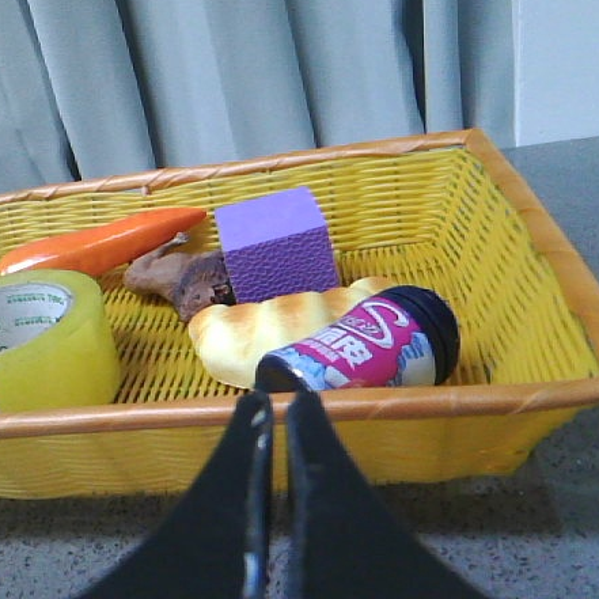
Q1. How much more forward travel do the fingers need to be level with the yellow basket located at (431, 211)?
A1. 32.8 centimetres.

Q2. gripper has to go right for the orange toy carrot located at (93, 251)?
A2. No.

Q3. Align with the yellow basket located at (431, 211): left or right?
A3. Right.

Q4. Determine the axial distance between the fingertips and the orange toy carrot located at (93, 251).
A4. 32.2 centimetres.

Q5. Am I, at my fingertips, closer than 10 centimetres to the purple block located at (276, 246)?
A5. No.

